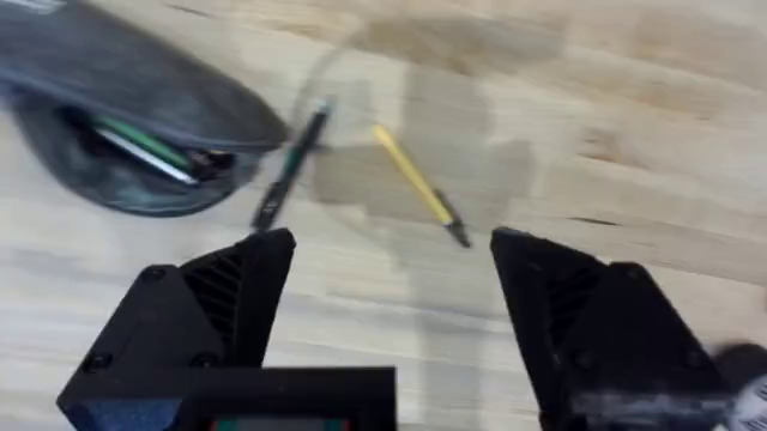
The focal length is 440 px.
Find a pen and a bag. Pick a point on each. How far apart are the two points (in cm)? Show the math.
Pen: pixel (435, 199), depth ≈ 39.5 cm
Bag: pixel (84, 65), depth ≈ 28.7 cm
Difference in the image plane ≈ 25.6 cm
Depth difference = 39.5 - 28.7 = 10.8 cm
Straight-line distance = sqrt(difference in the image plane^2 + depth difference^2) = sqrt(25.6^2 + 10.8^2) = 27.8 cm
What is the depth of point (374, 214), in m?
0.404
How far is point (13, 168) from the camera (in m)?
0.369
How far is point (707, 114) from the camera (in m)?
0.397
